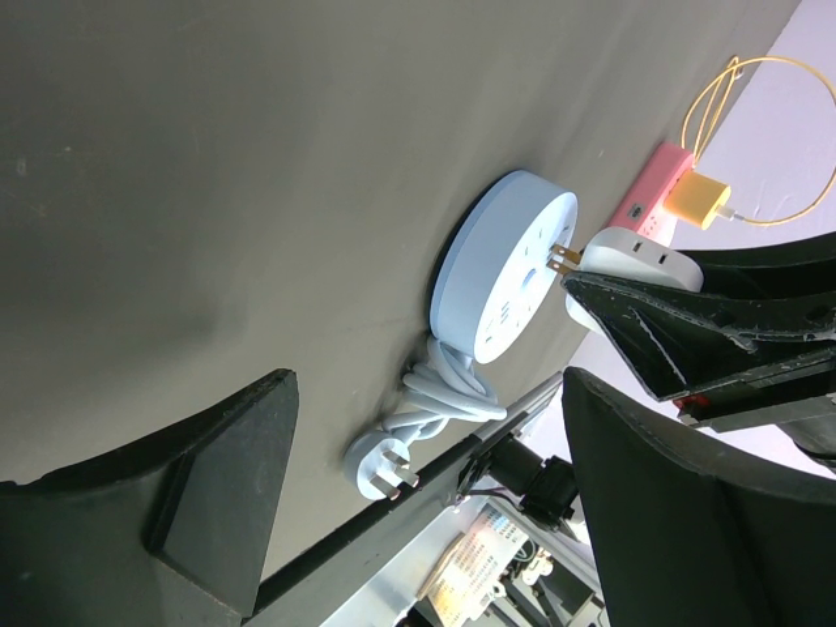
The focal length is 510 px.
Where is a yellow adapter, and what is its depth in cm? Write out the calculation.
Position in the image: (698, 196)
Edge pixels: (689, 222), (710, 179)
Size in the image = sqrt((710 - 689)**2 + (222 - 179)**2) = 48 px
Actual size ~ 4.4 cm
Depth = focal length * actual size / size in the image = 510 * 4.4 / 48 = 46.8 cm
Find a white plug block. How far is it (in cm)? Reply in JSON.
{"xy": [619, 254], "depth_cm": 23.7}
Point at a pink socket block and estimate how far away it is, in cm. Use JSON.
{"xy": [640, 214], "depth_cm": 49.1}
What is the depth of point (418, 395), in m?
0.280
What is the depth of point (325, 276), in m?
0.176
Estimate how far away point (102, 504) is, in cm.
6.1
